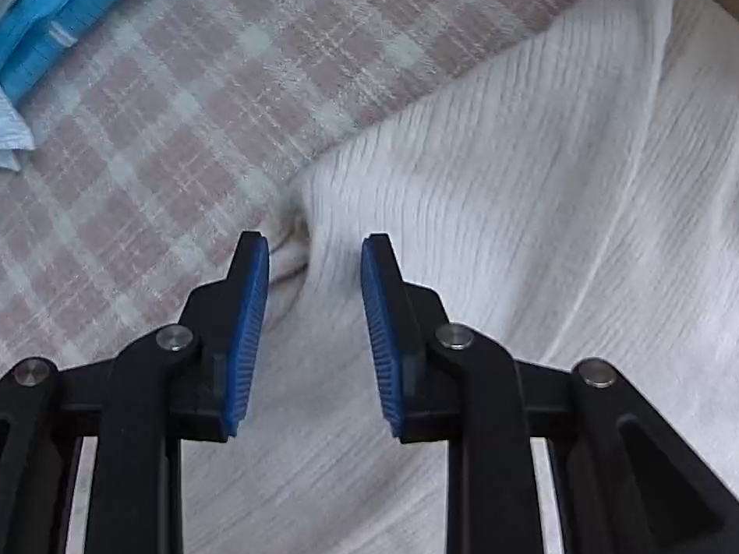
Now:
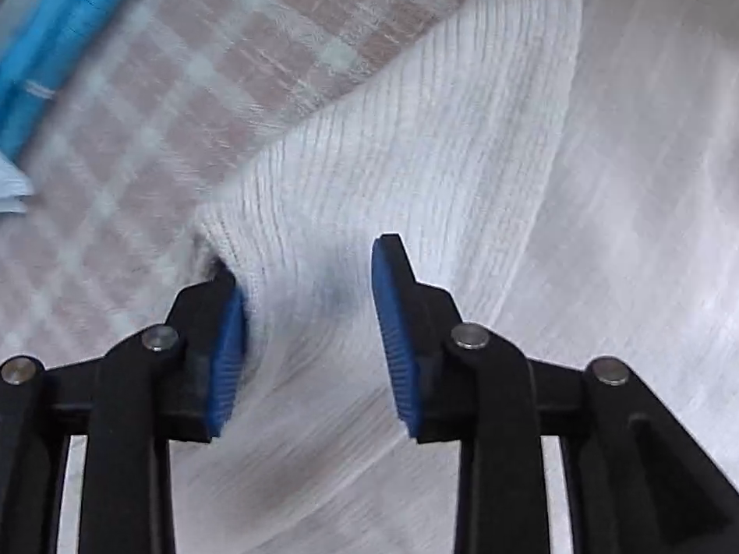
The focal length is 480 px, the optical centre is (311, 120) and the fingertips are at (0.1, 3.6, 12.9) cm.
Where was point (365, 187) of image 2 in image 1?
[443, 189]
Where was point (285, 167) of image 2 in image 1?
[374, 158]
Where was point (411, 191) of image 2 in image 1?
[489, 199]
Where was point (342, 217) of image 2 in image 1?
[421, 215]
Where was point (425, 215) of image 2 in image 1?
[501, 225]
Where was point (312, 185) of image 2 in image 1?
[395, 180]
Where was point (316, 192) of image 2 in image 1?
[398, 187]
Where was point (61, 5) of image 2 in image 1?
out of view
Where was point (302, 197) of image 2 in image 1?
[385, 190]
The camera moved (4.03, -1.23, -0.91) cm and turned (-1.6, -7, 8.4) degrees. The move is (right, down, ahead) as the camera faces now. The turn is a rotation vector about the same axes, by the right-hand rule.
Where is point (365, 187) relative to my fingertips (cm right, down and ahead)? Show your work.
Same point in image 1: (443, 189)
Lens distortion: small
With the camera's turn undone = (443, 189) rotated by (1.6, 7, -8.4) degrees = (516, 153)
Disparity in x = 516 - 365 = 151 px
Pixels from centre = 516 - 311 = 205 px
Depth = (focal length × move right - pixels from centre × move ahead) / disparity = (480 × 4.03 - 205 × (-0.91)) / 151 = (1934.4 - (-186.55)) / 151 = 2120.95 / 151 = 14.0 cm
Right of the camera = (x - centre x) × depth / focal length = (365 - 311) × 14.0 / 480 = 1.6 cm
Down from the camera = (y - centre y) × depth / focal length = (187 - 120) × 14.0 / 480 = 2.0 cm
Offset = (right, down, depth) - fingertips = (1.6, 2.0, 14.0) - (0.1, 3.6, 12.9) = (1.5, -1.6, 1.1) cm
Would closing now pinch that exact spot? maybe
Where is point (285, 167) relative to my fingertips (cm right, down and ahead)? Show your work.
Same point in image 1: (374, 158)
Lens distortion: small
With the camera's turn undone = (374, 158) rotated by (1.6, 7, -8.4) degrees = (439, 131)
Disparity in x = 439 - 285 = 154 px
Pixels from centre = 439 - 311 = 128 px
Depth = (focal length × move right - pixels from centre × move ahead) / disparity = (480 × 4.03 - 128 × (-0.91)) / 154 = (1934.4 - (-116.48)) / 154 = 2050.88 / 154 = 13.3 cm
Right of the camera = (x - centre x) × depth / focal length = (285 - 311) × 13.3 / 480 = -0.7 cm
Down from the camera = (y - centre y) × depth / focal length = (167 - 120) × 13.3 / 480 = 1.3 cm
Offset = (right, down, depth) - fingertips = (-0.7, 1.3, 13.3) - (0.1, 3.6, 12.9) = (-0.8, -2.3, 0.4) cm
Would closing now pinch that exact spot? no
